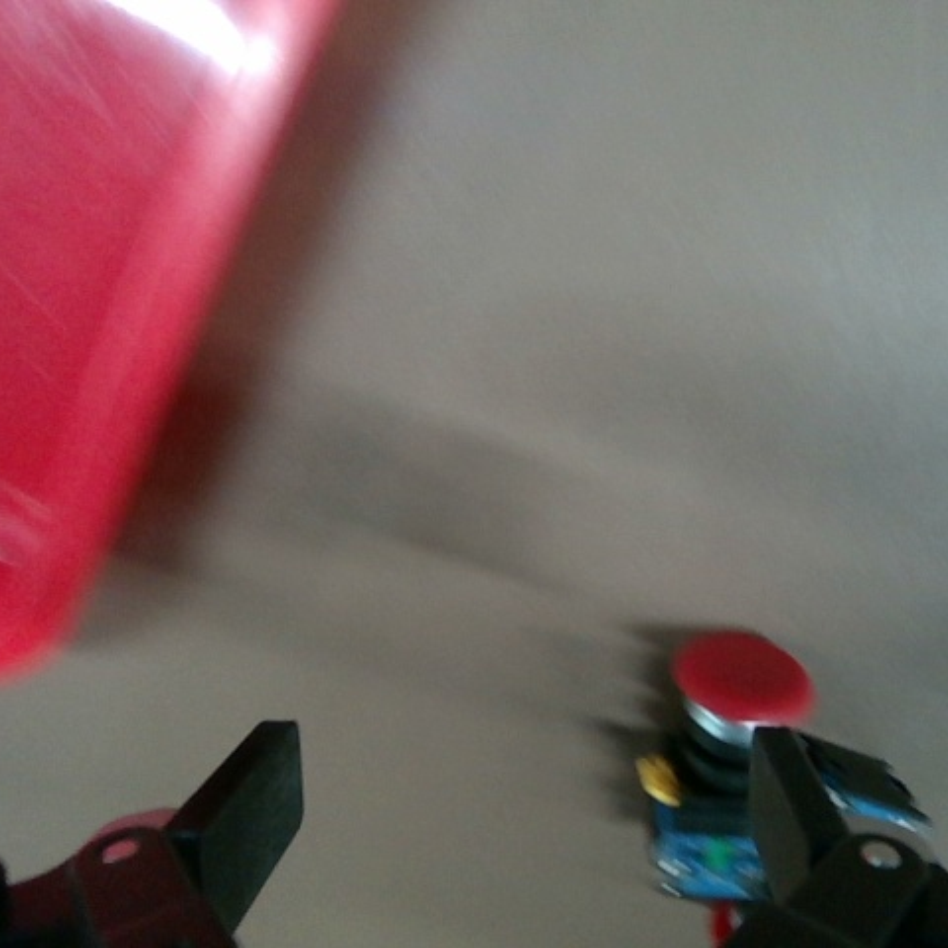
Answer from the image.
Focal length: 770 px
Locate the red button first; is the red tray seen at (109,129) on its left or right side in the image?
left

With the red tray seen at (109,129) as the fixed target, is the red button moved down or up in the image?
up

